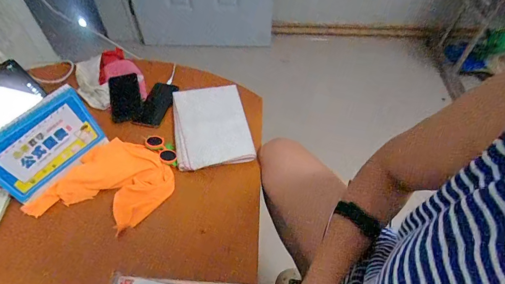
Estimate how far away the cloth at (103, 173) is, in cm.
66.0
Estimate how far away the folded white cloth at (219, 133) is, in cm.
76.8
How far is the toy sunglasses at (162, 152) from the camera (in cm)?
72.9
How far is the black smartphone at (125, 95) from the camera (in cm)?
83.6
